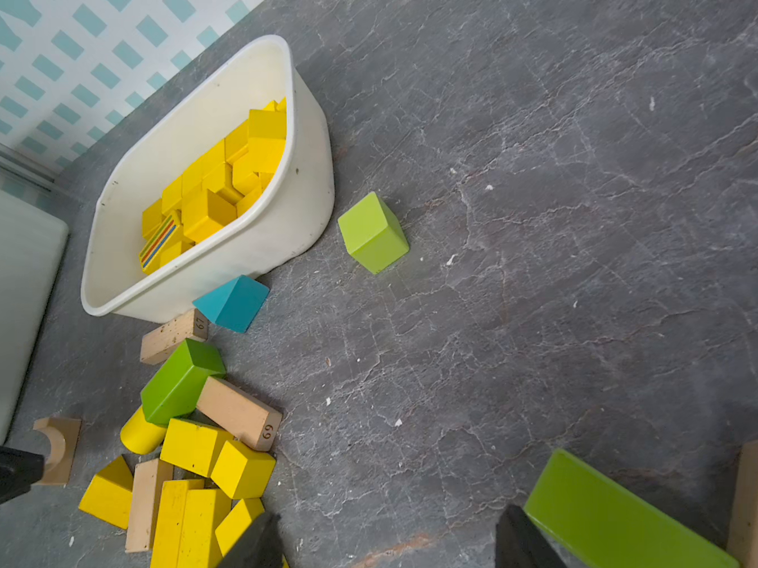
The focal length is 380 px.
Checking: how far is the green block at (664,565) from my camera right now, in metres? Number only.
0.123
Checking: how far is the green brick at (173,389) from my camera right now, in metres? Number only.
0.285
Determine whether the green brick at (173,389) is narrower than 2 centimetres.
No
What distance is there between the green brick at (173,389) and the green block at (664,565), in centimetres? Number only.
29.9
